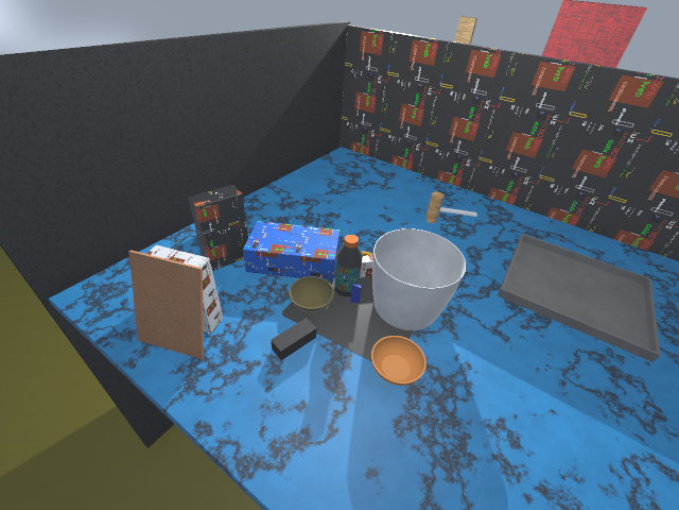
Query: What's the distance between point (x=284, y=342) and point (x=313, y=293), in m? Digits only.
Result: 0.164
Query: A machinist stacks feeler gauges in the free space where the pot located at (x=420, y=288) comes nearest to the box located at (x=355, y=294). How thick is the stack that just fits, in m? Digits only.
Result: 0.023
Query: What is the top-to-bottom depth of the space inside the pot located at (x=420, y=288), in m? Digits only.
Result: 0.145
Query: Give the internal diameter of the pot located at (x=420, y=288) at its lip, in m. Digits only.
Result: 0.182
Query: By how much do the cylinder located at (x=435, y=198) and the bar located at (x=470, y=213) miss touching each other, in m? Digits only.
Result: 0.041
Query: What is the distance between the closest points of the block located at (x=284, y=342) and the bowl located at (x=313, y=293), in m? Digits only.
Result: 0.022
